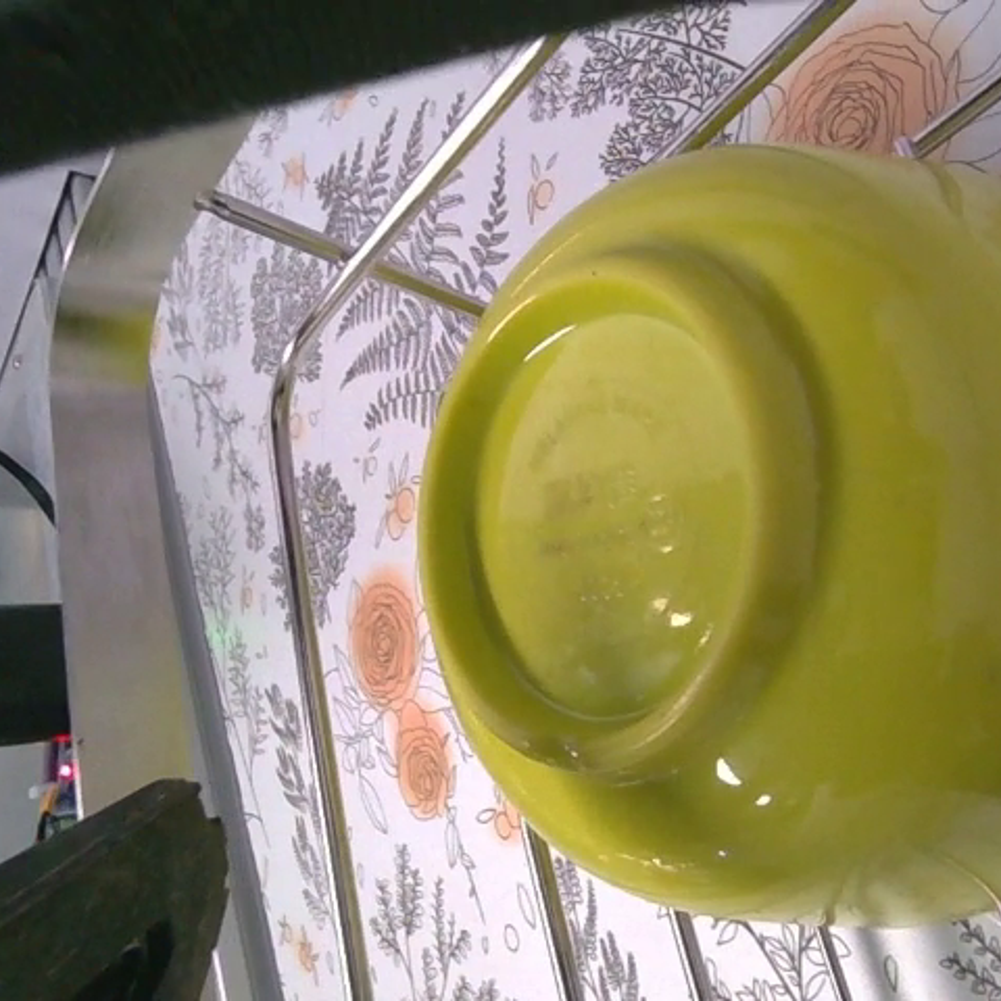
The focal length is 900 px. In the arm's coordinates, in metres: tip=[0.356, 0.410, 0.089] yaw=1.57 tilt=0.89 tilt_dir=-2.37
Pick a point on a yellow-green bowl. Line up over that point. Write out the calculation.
Yellow-green bowl: at (826, 526)
Going straight down, the gripper lands at: (664, 823)
Error right in the picture: about 0.022 m
Error up in the picture: about 0.030 m
Picture right, in the arm's axes = (cos(yaw), sin(yaw)) = (cos(1.57), sin(1.57)) = (0.001, 1.000)
Picture up, in the arm's axes = (-sin(yaw), cos(yaw)) = (-1.000, 0.001)
Move = error right * picture right + error up * picture up = 0.022 * (0.001, 1.000) + 0.030 * (-1.000, 0.001) = (-0.030, 0.022) m
New position = tip + move = (0.356, 0.410) + (-0.030, 0.022) = (0.326, 0.432) m
Distance to move = sqrt((-0.030)^2 + 0.022^2) = 0.037 m
Already lined up (within 0.02 m)? 0.037 >= 0.02, so no
